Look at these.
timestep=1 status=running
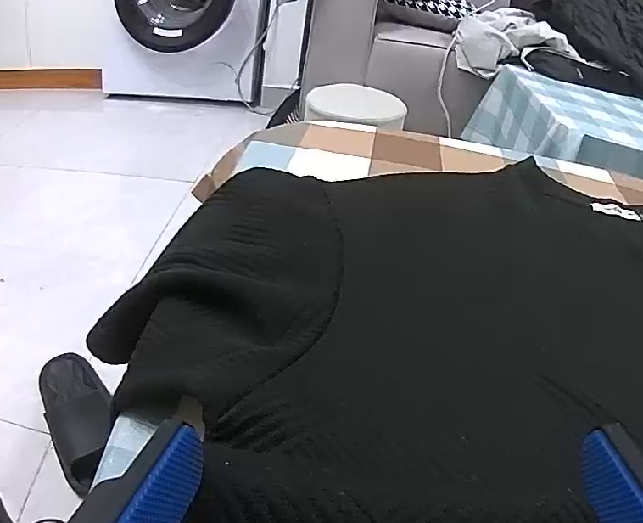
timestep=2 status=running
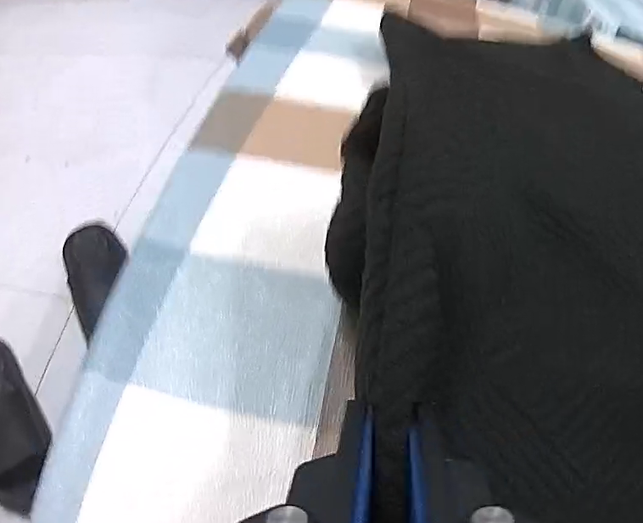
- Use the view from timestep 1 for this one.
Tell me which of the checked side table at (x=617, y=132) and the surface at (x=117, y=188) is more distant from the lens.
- The surface at (x=117, y=188).
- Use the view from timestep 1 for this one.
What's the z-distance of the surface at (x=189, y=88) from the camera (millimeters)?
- 2074 mm.
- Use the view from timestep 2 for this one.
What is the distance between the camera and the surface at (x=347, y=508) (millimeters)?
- 85 mm.
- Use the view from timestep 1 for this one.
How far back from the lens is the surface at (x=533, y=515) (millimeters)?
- 188 mm.
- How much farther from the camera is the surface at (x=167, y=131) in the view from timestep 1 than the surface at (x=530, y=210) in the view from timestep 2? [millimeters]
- 1616 mm.
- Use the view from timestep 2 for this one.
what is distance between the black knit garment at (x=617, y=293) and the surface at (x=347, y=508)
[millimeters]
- 177 mm.
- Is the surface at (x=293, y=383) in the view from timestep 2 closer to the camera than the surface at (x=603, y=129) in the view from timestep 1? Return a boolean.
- True
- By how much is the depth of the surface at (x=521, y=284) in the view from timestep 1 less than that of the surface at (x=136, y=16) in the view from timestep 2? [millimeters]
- 1347 mm.
